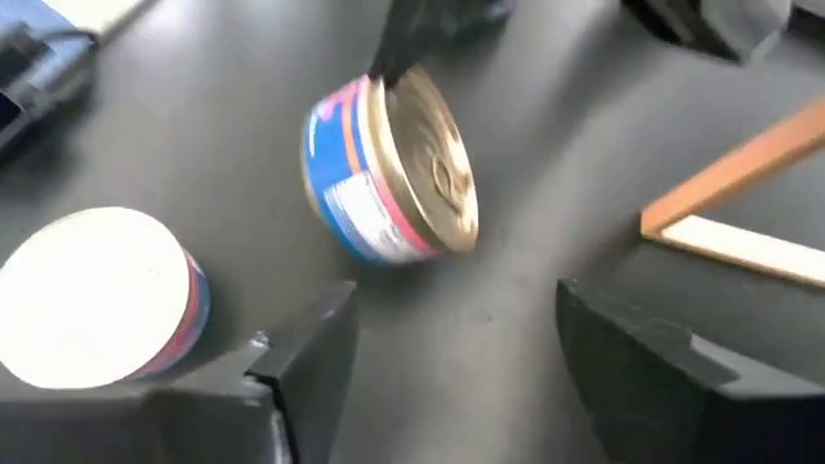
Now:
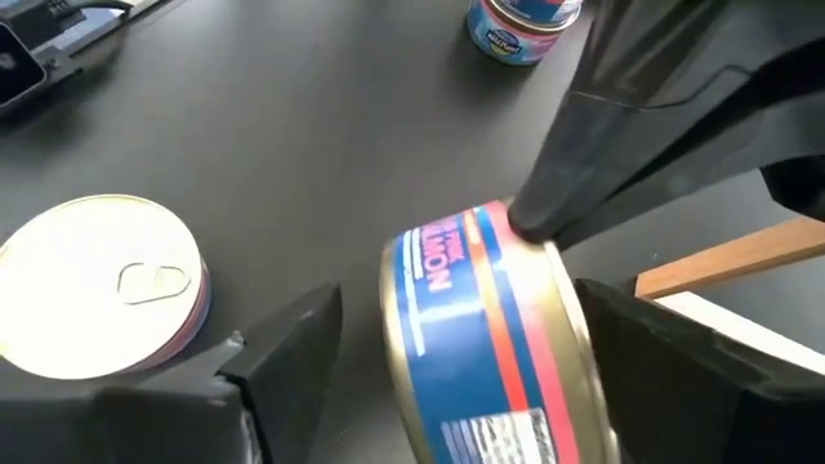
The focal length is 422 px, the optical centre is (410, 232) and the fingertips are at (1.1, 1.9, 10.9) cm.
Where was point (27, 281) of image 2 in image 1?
[28, 298]
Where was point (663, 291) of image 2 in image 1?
[667, 221]
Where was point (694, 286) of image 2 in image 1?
[699, 207]
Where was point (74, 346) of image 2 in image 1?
[80, 355]
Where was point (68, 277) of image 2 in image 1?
[67, 291]
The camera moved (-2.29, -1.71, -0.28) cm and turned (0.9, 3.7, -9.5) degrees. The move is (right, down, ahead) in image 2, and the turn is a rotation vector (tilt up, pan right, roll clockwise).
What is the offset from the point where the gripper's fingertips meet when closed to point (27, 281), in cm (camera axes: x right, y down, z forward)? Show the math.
Match in image 1: (28, 298)
Lens distortion: small
Without the rotation = (28, 298) rotated by (-0.9, -3.7, 9.5) degrees = (-32, 239)
Parallax in x = -32 − 27 = -59 px
Pixels from centre = -32 − 410 = -442 px
Depth = (focal length × move right − pixels from centre × move ahead) ÷ parallax = (422 × (-2.29) − (-442) × (-0.28)) ÷ (-59) = (-966.38 − 123.76) ÷ (-59) = -1090.14 ÷ (-59) = 18.5 cm
Right of the camera ≈ -17.0 cm
Down from the camera ≈ 2.2 cm
From the fingertips = (right, down, depth) − fingertips = (-17.0, 2.2, 18.5) − (1.1, 1.9, 10.9) = (-18.1, 0.3, 7.6) cm
Would closing now pinch that exact spot? no
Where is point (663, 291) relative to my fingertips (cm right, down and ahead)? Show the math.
Match in image 1: (667, 221)
Lens distortion: small
Without the rotation = (667, 221) rotated by (-0.9, -3.7, 9.5) degrees = (629, 267)
Parallax in x = 629 − 663 = -34 px
Pixels from centre = 629 − 410 = 219 px
Depth = (focal length × move right − pixels from centre × move ahead) ÷ parallax = (422 × (-2.29) − 219 × (-0.28)) ÷ (-34) = (-966.38 − (-61.32)) ÷ (-34) = -905.06 ÷ (-34) = 26.6 cm
Right of the camera ≈ 16.2 cm
Down from the camera ≈ 3.8 cm
From the fingertips = (right, down, depth) − fingertips = (16.2, 3.8, 26.6) − (1.1, 1.9, 10.9) = (15.1, 1.9, 15.7) cm
Would closing now pinch that exact spot? no
